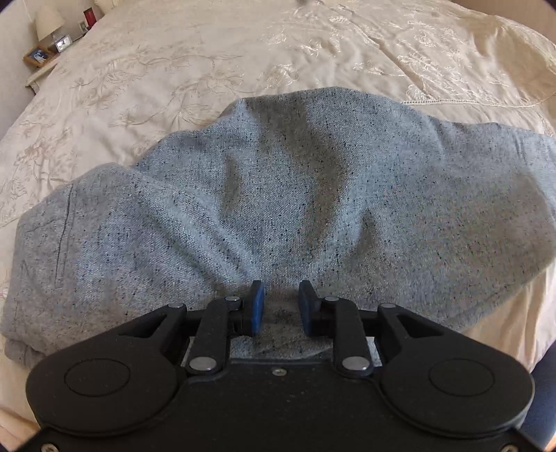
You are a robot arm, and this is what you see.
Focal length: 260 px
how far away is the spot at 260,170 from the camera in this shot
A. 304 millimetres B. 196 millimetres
B
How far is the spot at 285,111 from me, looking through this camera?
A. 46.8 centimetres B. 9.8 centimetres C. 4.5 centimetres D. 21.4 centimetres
D
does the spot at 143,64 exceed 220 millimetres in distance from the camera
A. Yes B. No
A
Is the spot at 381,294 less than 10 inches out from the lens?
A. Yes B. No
A
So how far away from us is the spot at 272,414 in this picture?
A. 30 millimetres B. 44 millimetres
B
